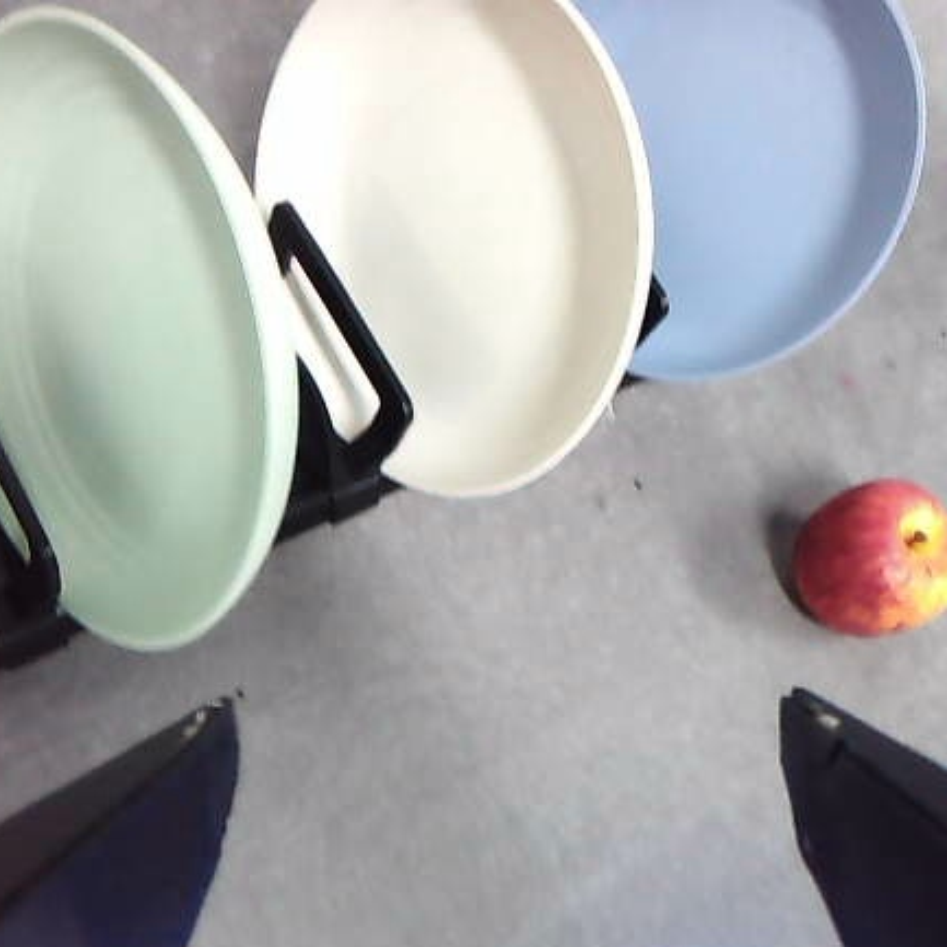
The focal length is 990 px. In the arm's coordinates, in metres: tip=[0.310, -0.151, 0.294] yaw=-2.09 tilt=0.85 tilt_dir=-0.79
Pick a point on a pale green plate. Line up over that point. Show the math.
Pale green plate: at (112, 307)
Where the gripper would land: (297, 910)
Error right in the image ≈ -0.089 m
Error up in the image ≈ 0.180 m
Image right, in the arm's axes = (cos(yaw), sin(yaw)) = (cos(-2.09), sin(-2.09)) = (-0.496, -0.868)
Image up, in the arm's axes = (-sin(yaw), cos(yaw)) = (0.868, -0.496)
Move = error right × image right + error up × image up = -0.089 × (-0.496, -0.868) + 0.180 × (0.868, -0.496) = (0.200, -0.012) m
Goal = tip + move = (0.310, -0.151) + (0.200, -0.012) = (0.510, -0.163) m
Distance to move = √(0.200² + (-0.012)²) = 0.200 m
Lined up before the move (within 0.02 m)? 0.200 ≥ 0.02, so no
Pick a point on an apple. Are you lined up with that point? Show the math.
Apple: at (880, 556)
Where the gripper would land: (297, 910)
Error right in the image ≈ 0.241 m
Error up in the image ≈ 0.150 m
Image right, in the arm's axes = (cos(yaw), sin(yaw)) = (cos(-2.09), sin(-2.09)) = (-0.496, -0.868)
Image up, in the arm's axes = (-sin(yaw), cos(yaw)) = (0.868, -0.496)
Move = error right × image right + error up × image up = 0.241 × (-0.496, -0.868) + 0.150 × (0.868, -0.496) = (0.011, -0.284) m
Goal = tip + move = (0.310, -0.151) + (0.011, -0.284) = (0.321, -0.435) m
Distance to move = √(0.011² + (-0.284)²) = 0.284 m
Lined up (within 0.02 m)? 0.284 ≥ 0.02, so no
